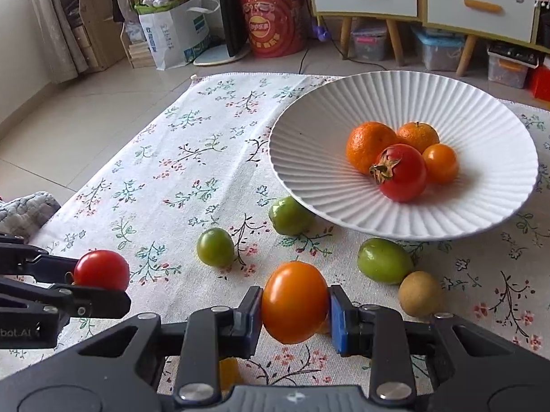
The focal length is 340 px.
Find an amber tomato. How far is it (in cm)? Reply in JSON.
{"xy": [296, 297], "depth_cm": 12.9}
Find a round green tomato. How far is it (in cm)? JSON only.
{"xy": [383, 260], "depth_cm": 19.0}
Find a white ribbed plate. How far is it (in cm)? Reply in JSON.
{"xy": [495, 151], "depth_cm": 22.6}
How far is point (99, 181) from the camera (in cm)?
33.5
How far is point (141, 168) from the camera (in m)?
0.335
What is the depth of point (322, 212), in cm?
19.2
